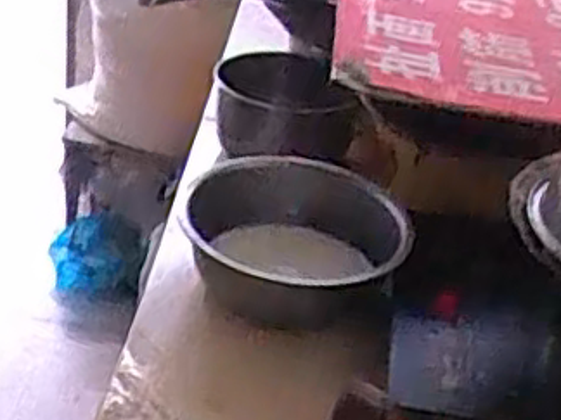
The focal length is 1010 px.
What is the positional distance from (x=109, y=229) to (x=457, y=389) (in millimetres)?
1614

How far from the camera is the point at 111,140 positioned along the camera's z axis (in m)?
2.271

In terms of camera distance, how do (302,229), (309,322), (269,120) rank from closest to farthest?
(309,322) → (302,229) → (269,120)

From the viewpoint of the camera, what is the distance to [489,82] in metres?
1.033

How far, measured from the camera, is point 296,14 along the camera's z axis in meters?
1.189

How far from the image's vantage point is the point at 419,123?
998 mm

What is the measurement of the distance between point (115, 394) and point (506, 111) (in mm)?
468

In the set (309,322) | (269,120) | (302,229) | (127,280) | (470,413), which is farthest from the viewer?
(127,280)

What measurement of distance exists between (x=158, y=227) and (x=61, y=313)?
0.964 feet

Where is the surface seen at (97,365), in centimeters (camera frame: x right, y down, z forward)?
(-38.2, 32.6, 210.2)

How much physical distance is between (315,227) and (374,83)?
15.2 cm

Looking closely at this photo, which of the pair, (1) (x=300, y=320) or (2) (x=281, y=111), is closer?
(1) (x=300, y=320)

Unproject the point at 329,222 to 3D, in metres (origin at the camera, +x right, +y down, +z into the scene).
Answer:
(0.049, 0.012, 0.991)

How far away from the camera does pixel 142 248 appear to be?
7.467 feet

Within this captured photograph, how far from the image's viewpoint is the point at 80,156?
238.6 cm

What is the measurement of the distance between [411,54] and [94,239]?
1.389 meters

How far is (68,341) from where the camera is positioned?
218.3cm

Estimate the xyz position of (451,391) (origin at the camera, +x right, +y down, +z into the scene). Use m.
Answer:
(0.131, 0.139, 0.766)

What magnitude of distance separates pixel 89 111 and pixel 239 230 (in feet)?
4.491

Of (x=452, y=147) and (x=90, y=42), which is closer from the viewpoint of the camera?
(x=452, y=147)

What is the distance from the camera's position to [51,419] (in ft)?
6.700

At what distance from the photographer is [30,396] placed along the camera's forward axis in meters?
2.132
